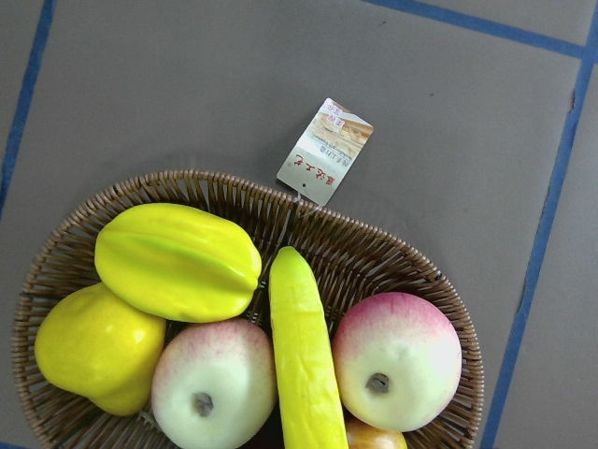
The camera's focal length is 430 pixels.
1. If the arm on the image's right takes whichever of the two is further right, which does it take, the starfruit @ (183, 264) or the paper tag @ (320, 159)?
The paper tag
2. If a robot used the paper tag @ (320, 159)'s position as its estimate of where the starfruit @ (183, 264) is, which way would that estimate be off in the image, left or right?
Right
3. Once the picture is rotated 180 degrees, which would have the smaller top-origin y pixel value, the paper tag @ (320, 159) or the pink apple @ (395, 343)?
The pink apple
